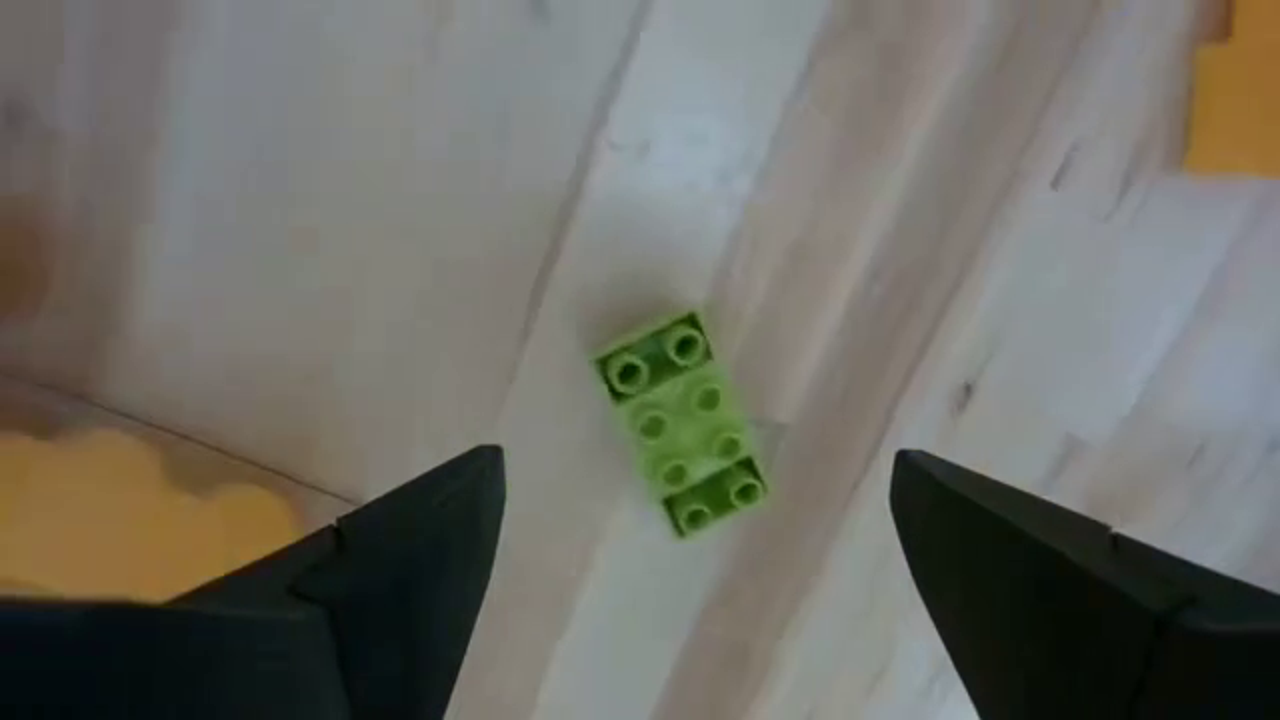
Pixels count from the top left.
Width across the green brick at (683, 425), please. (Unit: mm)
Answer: 29
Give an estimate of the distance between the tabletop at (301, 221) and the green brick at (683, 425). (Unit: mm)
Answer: 108
